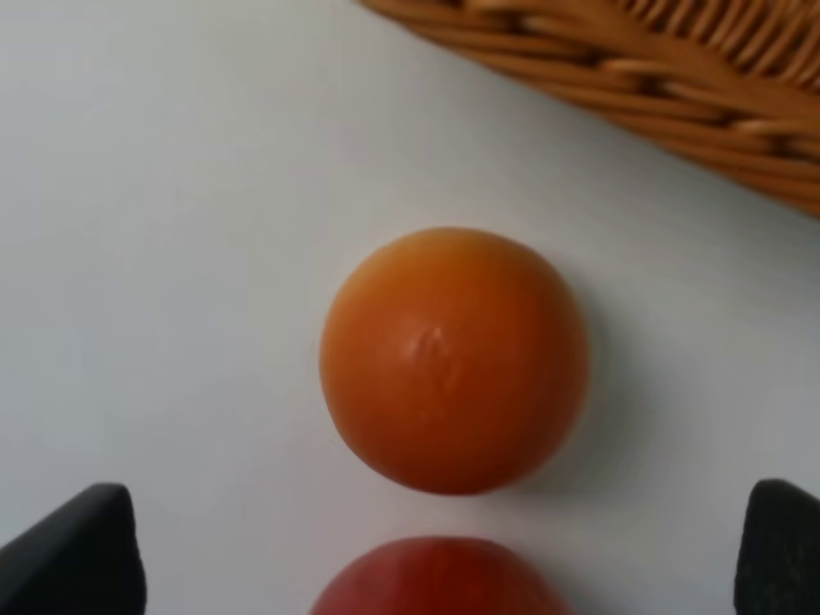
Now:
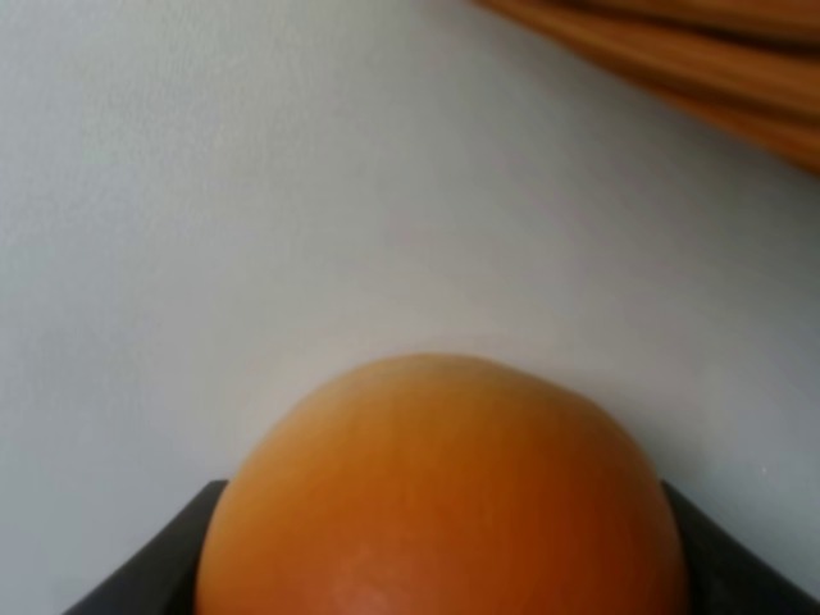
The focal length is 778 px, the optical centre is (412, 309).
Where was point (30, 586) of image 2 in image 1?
[232, 364]
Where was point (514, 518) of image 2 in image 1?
[475, 276]
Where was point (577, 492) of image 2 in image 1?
[509, 268]
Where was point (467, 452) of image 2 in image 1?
[456, 253]
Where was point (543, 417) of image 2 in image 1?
[499, 242]
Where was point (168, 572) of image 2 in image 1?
on the gripper
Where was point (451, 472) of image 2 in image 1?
[447, 260]
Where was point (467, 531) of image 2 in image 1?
[452, 281]
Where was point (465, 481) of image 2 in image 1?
[454, 263]
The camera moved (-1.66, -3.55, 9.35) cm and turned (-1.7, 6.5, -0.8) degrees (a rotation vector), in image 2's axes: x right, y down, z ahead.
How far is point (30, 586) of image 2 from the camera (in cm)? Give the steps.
Match in image 1: (232, 364)
Lens distortion: small
With the camera's turn undone = (232, 364) rotated by (1.7, -6.5, 0.8) degrees = (136, 339)
Disparity in y = 339 - 586 = -247 px
Pixels from centre = 339 - 309 = 30 px
Depth = (focal length × move down - pixels from centre × move ahead) / disparity = (778 × (-3.55) - 30 × 9.35) / (-247) = (-2761.9 - 280.5) / (-247) = -3042.4 / (-247) = 12.3 cm
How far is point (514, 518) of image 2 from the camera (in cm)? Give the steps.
Match in image 1: (475, 276)
Lens distortion: small
With the camera's turn undone = (475, 276) rotated by (1.7, -6.5, 0.8) degrees = (387, 253)
Disparity in y = 253 - 518 = -265 px
Pixels from centre = 253 - 309 = -56 px
Depth = (focal length × move down - pixels from centre × move ahead) / disparity = (778 × (-3.55) - (-56) × 9.35) / (-265) = (-2761.9 - (-523.6)) / (-265) = -2238.3 / (-265) = 8.4 cm
